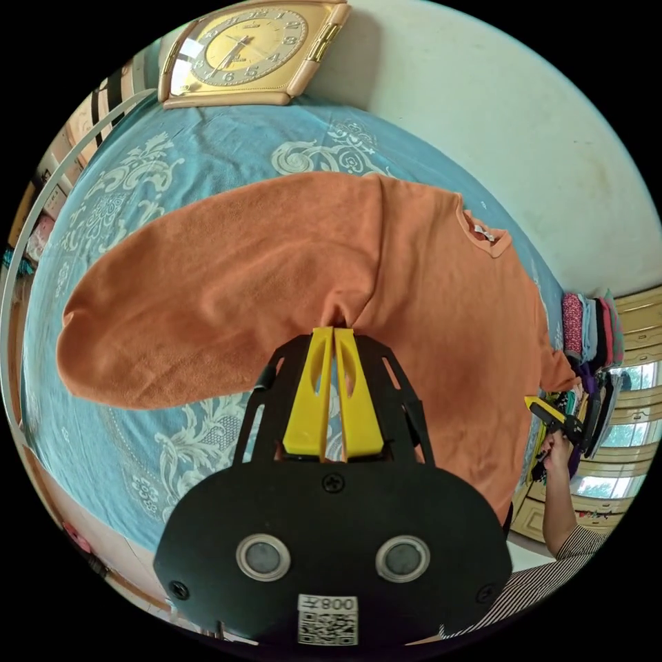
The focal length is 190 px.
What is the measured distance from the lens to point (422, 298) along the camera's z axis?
258mm

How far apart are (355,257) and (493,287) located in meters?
0.33

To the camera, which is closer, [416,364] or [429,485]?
[429,485]

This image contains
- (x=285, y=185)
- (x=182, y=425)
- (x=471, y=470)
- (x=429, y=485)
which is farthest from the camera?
(x=471, y=470)

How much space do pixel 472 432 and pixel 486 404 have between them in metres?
0.06

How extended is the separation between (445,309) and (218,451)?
0.36 metres

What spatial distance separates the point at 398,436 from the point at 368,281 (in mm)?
165

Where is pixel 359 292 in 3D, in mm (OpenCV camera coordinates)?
(27, -45, 196)

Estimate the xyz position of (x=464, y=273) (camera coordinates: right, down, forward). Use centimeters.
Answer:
(23.9, -11.5, 29.5)

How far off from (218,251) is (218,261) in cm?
1.3

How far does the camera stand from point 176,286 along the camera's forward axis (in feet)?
0.55

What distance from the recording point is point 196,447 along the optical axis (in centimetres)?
16.1

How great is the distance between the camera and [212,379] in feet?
0.55

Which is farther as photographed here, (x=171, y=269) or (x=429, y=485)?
(x=171, y=269)

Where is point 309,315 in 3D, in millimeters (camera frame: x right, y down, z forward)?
(-25, -22, 201)

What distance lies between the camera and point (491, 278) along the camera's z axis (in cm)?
31.8

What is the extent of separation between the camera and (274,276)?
0.19 meters

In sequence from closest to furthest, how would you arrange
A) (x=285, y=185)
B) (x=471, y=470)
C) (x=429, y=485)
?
(x=429, y=485) → (x=285, y=185) → (x=471, y=470)

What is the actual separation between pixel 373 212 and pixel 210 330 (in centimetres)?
23.4

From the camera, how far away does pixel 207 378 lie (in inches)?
6.53

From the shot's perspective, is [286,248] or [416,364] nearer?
[286,248]

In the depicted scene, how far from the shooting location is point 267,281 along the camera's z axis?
0.19 m

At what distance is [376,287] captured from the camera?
0.21 metres
